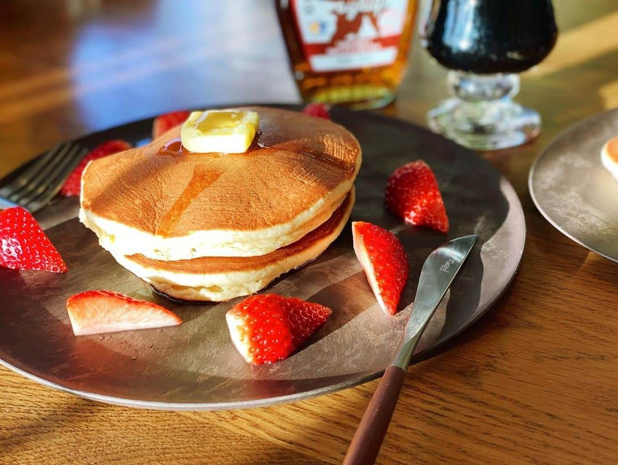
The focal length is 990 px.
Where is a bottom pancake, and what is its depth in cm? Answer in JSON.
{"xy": [234, 268], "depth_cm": 40.2}
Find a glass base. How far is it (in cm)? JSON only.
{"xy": [484, 113], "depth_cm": 55.5}
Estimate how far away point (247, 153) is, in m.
0.43
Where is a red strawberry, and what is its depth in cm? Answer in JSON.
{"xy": [115, 312], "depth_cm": 38.6}
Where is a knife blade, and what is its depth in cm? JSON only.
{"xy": [432, 291], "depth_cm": 38.9}
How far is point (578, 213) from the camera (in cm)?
43.3
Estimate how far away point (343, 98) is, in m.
0.61
